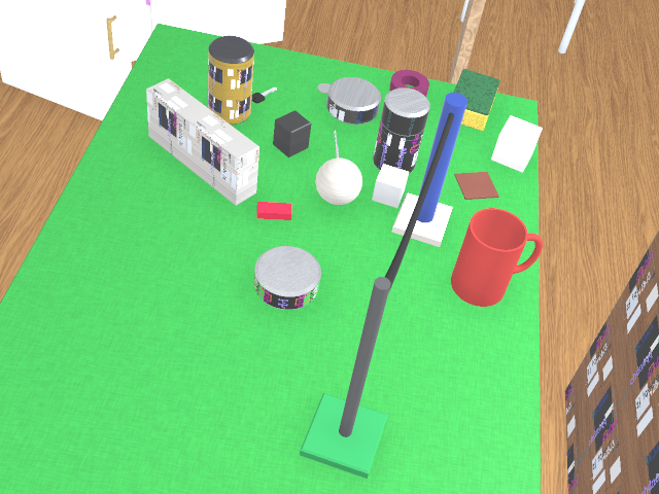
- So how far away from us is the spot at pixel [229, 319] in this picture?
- The spot at pixel [229, 319] sits 1063 millimetres from the camera.
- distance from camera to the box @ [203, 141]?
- The distance from the camera to the box @ [203, 141] is 1169 millimetres.
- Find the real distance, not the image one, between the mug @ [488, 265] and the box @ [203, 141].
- Taking depth into account, the mug @ [488, 265] and the box @ [203, 141] are 424 millimetres apart.
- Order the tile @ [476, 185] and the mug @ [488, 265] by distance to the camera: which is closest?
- From the camera's viewpoint, the closer of the tile @ [476, 185] and the mug @ [488, 265] is the mug.
